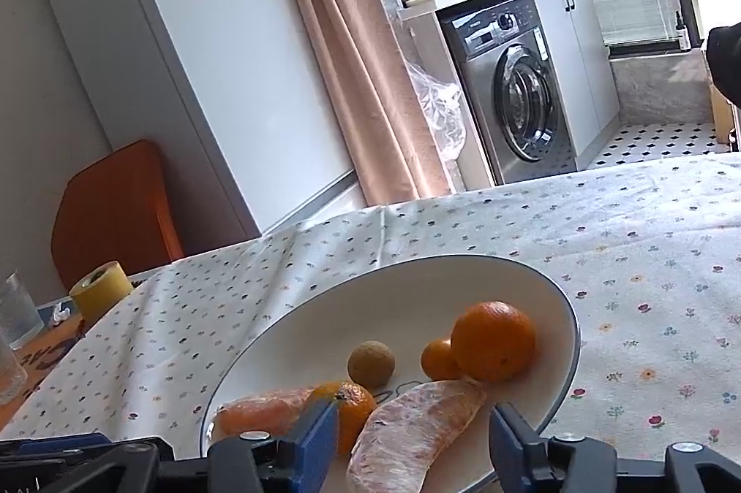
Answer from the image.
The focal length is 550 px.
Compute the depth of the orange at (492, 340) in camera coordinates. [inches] About 10.2 in.
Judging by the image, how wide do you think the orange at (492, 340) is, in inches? About 1.7 in.
